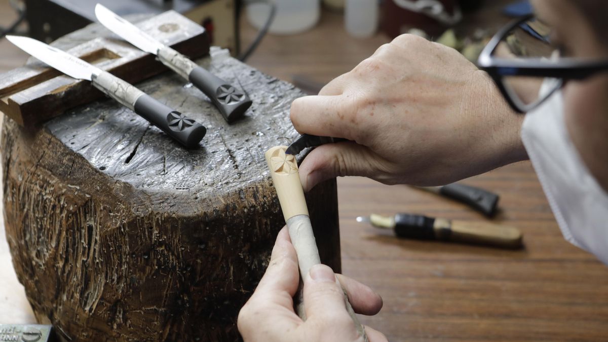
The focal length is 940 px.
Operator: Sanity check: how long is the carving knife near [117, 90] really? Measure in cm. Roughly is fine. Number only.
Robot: 15
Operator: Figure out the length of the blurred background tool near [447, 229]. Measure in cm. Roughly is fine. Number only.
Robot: 14
